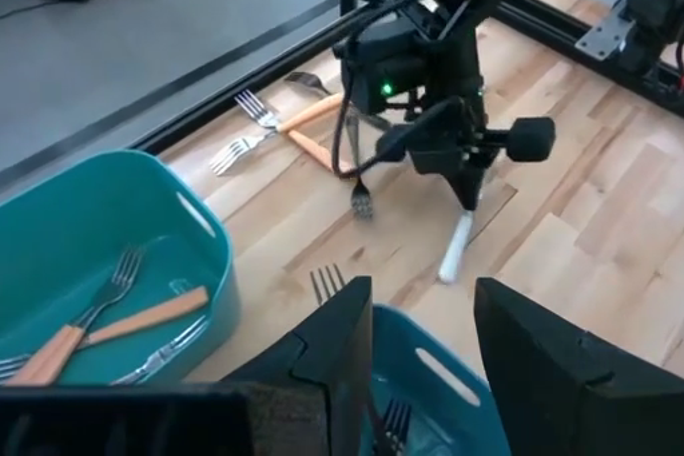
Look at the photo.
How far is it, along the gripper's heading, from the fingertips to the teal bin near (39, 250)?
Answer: About 258 mm along the axis.
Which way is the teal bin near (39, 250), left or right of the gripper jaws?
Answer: Should be left.
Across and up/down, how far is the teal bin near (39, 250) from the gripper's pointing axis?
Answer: Shift 326 mm left and 104 mm down.
